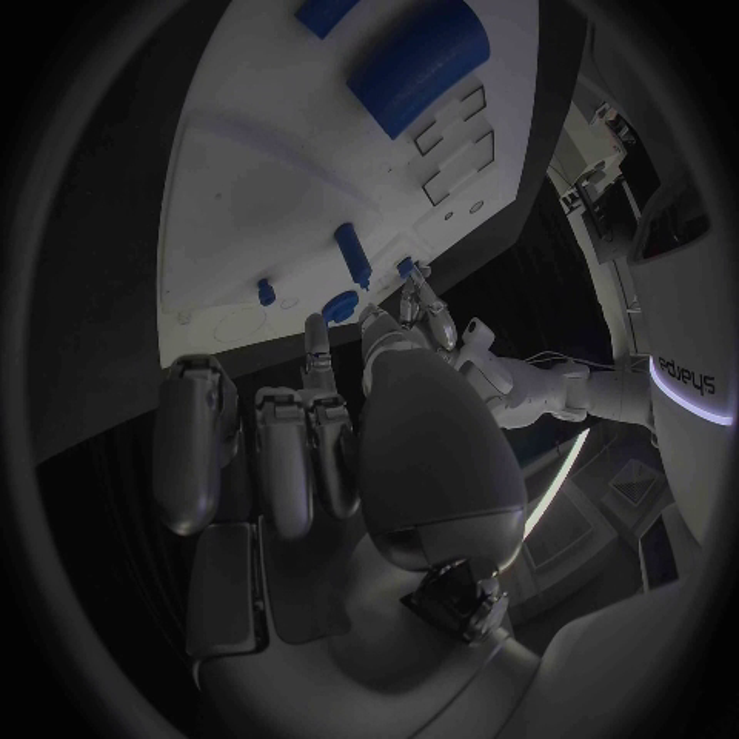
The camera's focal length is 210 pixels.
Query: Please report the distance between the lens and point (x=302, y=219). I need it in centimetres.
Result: 12.3 cm
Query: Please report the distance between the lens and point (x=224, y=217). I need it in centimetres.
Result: 8.7 cm
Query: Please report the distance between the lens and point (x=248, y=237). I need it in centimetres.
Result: 10.9 cm
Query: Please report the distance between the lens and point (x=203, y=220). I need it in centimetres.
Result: 8.0 cm
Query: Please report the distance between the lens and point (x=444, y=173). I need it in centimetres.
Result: 13.1 cm
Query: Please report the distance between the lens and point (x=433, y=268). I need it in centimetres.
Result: 41.4 cm
